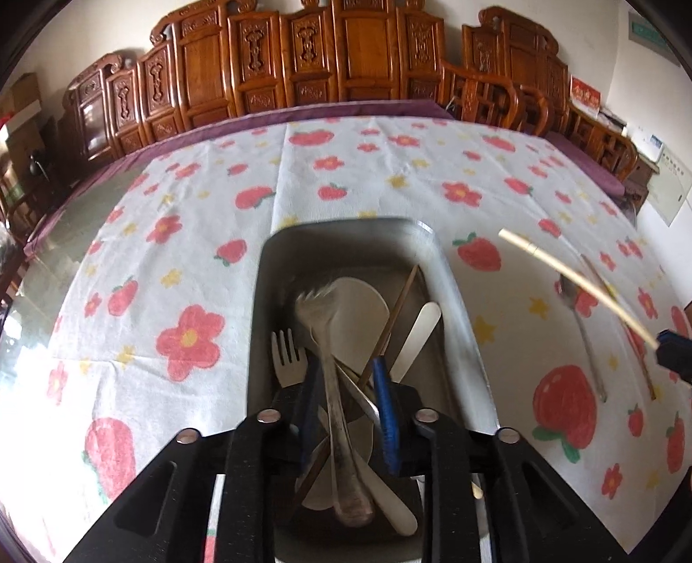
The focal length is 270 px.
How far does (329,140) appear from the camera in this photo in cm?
41.7

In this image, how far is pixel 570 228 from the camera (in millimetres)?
281

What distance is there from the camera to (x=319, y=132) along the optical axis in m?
0.445

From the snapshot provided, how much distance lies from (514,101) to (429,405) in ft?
2.656

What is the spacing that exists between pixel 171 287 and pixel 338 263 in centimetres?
16.8

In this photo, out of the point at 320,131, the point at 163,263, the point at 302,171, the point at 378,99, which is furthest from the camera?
the point at 378,99

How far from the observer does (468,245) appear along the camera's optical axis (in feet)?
0.833

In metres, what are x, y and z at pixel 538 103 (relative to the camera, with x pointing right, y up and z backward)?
(0.592, 0.565, -0.544)

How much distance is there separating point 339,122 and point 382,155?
0.181 m

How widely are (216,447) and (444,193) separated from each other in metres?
0.336

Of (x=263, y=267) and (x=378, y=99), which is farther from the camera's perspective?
(x=378, y=99)

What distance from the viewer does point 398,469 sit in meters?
0.063

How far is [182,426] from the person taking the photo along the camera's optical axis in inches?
5.91

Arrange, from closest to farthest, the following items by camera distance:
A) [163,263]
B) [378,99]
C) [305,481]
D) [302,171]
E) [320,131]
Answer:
1. [305,481]
2. [163,263]
3. [302,171]
4. [320,131]
5. [378,99]

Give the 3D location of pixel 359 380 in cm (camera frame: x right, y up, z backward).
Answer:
(0.8, -5.9, -15.5)

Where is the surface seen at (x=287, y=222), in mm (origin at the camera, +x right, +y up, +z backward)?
(-61, 63, -279)

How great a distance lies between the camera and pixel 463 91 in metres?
0.772

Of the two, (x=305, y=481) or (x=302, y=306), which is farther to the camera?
(x=302, y=306)

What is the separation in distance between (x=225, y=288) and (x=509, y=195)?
0.374 meters

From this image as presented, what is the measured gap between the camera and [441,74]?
88.2 cm

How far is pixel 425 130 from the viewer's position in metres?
0.457

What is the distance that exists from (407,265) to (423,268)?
0.017 metres

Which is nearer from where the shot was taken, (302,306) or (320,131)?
(302,306)
